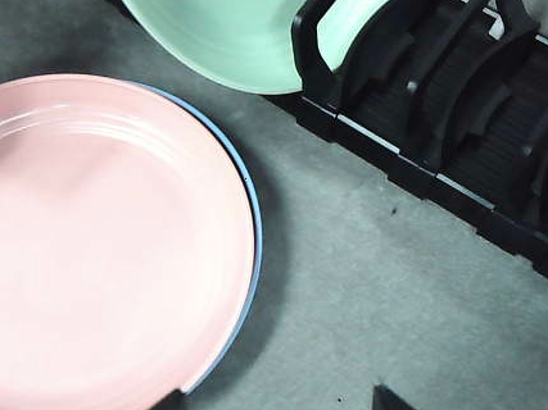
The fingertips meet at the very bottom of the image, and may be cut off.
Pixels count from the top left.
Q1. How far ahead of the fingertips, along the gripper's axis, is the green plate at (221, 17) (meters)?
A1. about 0.223 m

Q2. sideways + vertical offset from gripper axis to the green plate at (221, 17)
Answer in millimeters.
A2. 29 mm left and 85 mm up

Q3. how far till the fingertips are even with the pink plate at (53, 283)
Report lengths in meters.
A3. about 0.187 m

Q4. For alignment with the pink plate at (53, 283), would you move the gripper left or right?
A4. left

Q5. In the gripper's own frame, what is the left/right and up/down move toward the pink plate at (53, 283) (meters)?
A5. 0.122 m left and 0.050 m down

